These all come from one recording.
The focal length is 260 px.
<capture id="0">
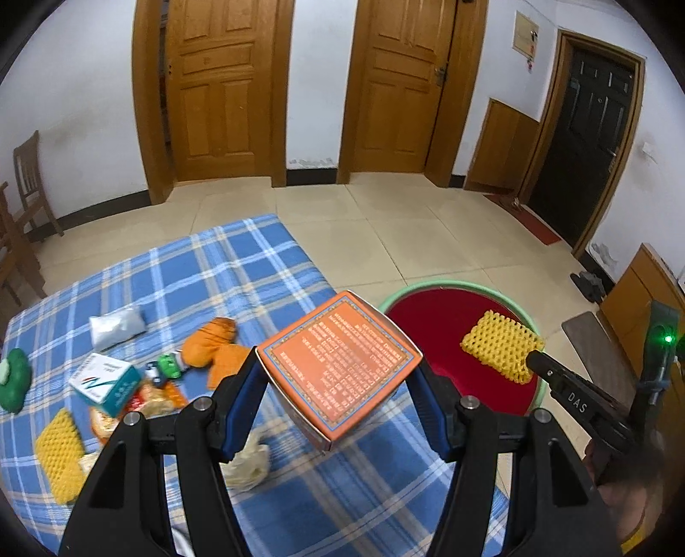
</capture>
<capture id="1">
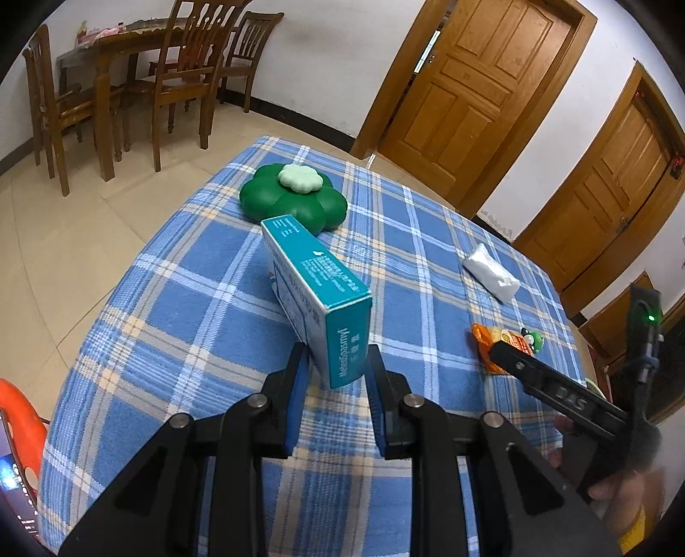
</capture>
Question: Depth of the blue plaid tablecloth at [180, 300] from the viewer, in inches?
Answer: Somewhere near 5.7 inches.

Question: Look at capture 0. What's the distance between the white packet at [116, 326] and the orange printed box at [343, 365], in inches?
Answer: I get 10.1 inches.

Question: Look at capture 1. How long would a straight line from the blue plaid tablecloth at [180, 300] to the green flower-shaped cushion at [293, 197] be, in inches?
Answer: approx 4.6 inches

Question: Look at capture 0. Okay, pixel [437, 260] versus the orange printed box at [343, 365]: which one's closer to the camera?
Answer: The orange printed box at [343, 365] is nearer.

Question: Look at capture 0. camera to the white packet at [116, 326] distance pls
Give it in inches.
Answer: Roughly 7.7 inches from the viewpoint.

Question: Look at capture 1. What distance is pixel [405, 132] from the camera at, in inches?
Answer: About 68.8 inches.

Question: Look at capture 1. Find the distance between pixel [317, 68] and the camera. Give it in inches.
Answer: Its depth is about 54.7 inches.

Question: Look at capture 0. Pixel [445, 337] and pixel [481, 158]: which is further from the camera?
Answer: Pixel [481, 158] is the farther one.

